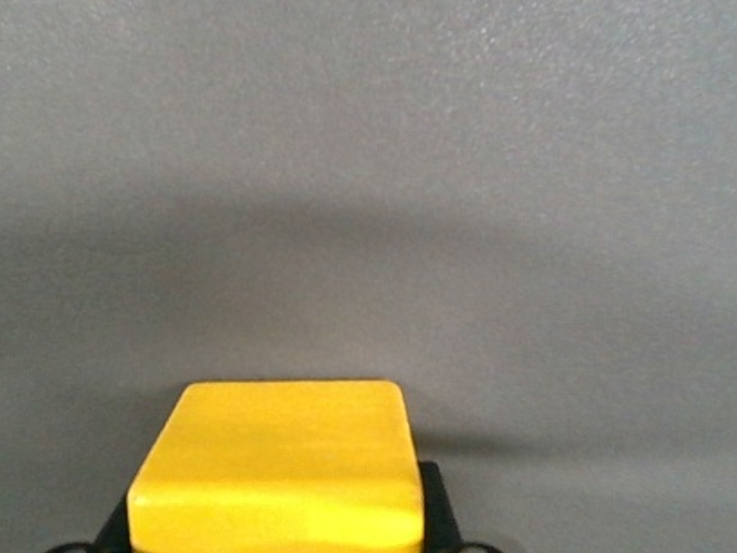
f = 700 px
[request] How far away does the small yellow block at 279,510 sit from the point where this was shot? Report lengths in centimeters. Spell it out.
[reply] Twelve centimetres.
[request] What is the direct line distance between the point at 85,26 and the small yellow block at 279,510? Report lengths in centimeters. Spell it out.
[reply] Eleven centimetres.
[request] What's the distance to the point at 674,223 from the camera position? Report lengths in centimeters. Spell it out.
[reply] Sixteen centimetres.
[request] How far back from the lens is the point at 662,8? Report lengths in centimeters. Spell it out.
[reply] Fifteen centimetres.
[request] How much distance separates the camera from the point at 85,26? Report lengths in centimeters. Spell it out.
[reply] Fourteen centimetres.
